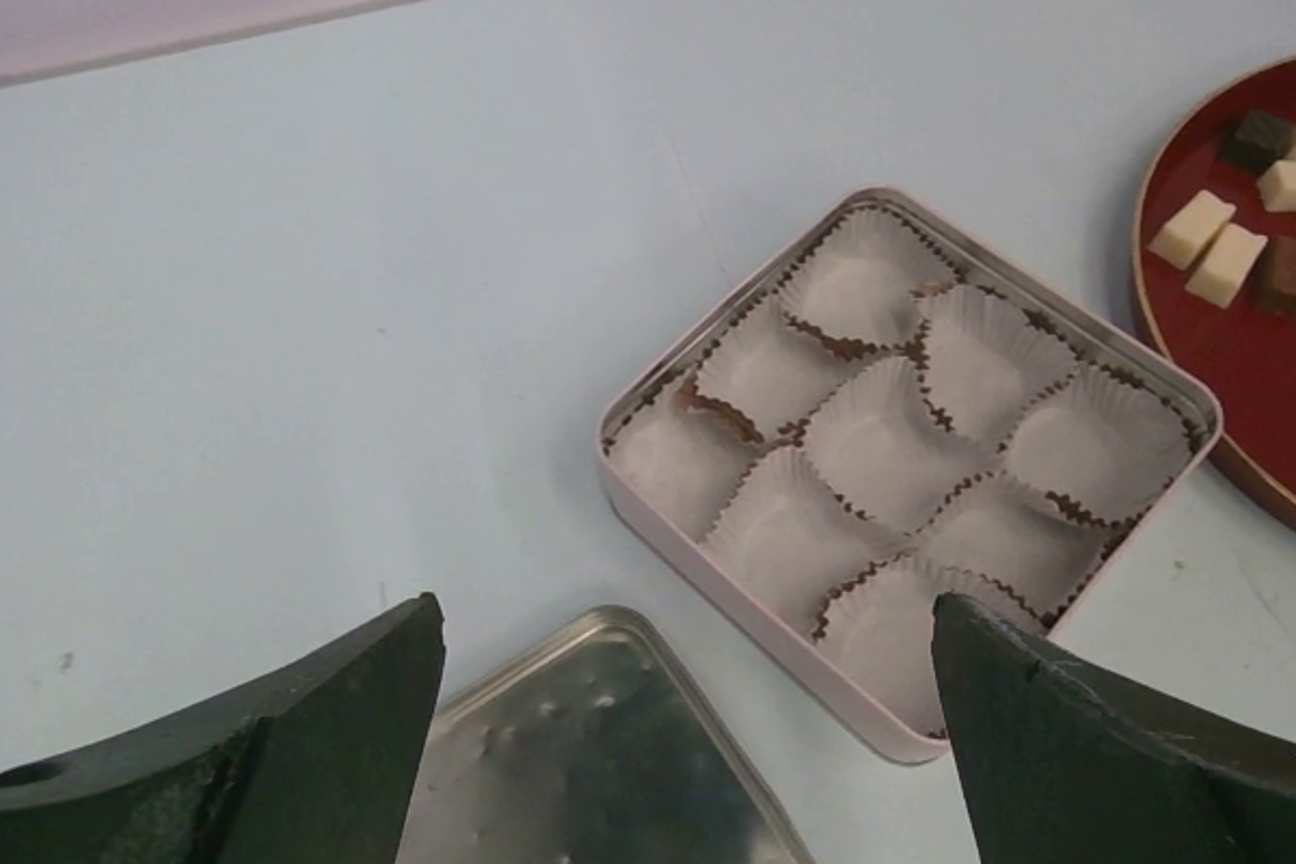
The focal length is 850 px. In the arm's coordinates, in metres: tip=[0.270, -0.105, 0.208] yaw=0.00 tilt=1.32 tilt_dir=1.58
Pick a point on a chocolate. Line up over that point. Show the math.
Chocolate: at (1260, 139)
Where the gripper would land: (717, 776)
Offset right in the image ≈ 0.275 m
Offset up in the image ≈ 0.295 m
Image right, in the arm's axes = (cos(yaw), sin(yaw)) = (cos(0.00), sin(0.00)) = (1.000, 0.000)
Image up, in the arm's axes = (-sin(yaw), cos(yaw)) = (0.000, 1.000)
Move = offset right × image right + offset up × image up = 0.275 × (1.000, 0.000) + 0.295 × (0.000, 1.000) = (0.275, 0.295) m
New position = tip + move = (0.270, -0.105) + (0.275, 0.295) = (0.545, 0.190) m
Length of the move = √(0.275² + 0.295²) = 0.403 m
Lined up before moving (within 0.02 m)? 0.403 ≥ 0.02, so no
